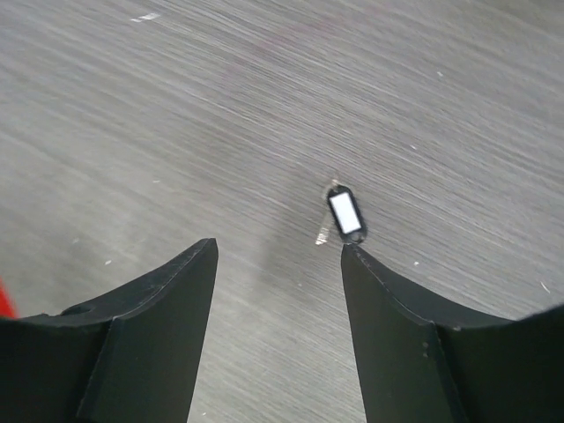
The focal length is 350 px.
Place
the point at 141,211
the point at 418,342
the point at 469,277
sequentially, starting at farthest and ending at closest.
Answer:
the point at 141,211 → the point at 469,277 → the point at 418,342

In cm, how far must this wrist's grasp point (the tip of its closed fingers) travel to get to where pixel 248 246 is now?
13.0

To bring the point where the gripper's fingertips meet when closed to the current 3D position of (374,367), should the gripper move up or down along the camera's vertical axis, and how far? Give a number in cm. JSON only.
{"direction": "down", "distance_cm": 2.6}

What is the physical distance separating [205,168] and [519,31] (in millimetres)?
276

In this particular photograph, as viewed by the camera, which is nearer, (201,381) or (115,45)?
(201,381)

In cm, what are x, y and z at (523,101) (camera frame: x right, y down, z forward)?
(18.9, -8.6, 26.9)

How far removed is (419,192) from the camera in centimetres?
26.9

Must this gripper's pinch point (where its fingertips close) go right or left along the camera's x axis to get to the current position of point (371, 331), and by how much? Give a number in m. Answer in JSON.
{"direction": "right", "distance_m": 0.028}

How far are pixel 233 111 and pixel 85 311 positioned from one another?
9.31 inches

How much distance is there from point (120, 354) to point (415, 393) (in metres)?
0.059

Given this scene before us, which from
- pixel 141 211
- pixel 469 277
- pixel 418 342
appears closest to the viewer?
pixel 418 342

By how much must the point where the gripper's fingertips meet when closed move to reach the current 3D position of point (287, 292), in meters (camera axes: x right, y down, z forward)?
(0.006, 0.045, 0.121)

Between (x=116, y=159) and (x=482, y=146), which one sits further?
(x=116, y=159)

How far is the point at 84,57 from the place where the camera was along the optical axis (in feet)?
0.995

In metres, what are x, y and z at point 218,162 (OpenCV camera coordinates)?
(-0.054, -0.040, 0.285)

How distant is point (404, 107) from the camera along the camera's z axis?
0.906 ft

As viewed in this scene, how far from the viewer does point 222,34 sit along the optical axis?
0.295 metres

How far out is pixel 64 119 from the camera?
299 millimetres

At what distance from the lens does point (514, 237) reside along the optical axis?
0.260m

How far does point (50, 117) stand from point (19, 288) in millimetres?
149

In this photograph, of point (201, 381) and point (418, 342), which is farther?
point (201, 381)

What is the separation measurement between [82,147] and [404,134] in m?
0.271

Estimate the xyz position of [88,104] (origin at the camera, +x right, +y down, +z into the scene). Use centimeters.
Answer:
(-17.0, -9.3, 29.9)

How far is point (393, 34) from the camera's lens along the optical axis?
28.3 centimetres

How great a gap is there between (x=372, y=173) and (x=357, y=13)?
0.136 meters

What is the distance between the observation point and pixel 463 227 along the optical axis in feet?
0.866

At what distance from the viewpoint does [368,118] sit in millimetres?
278
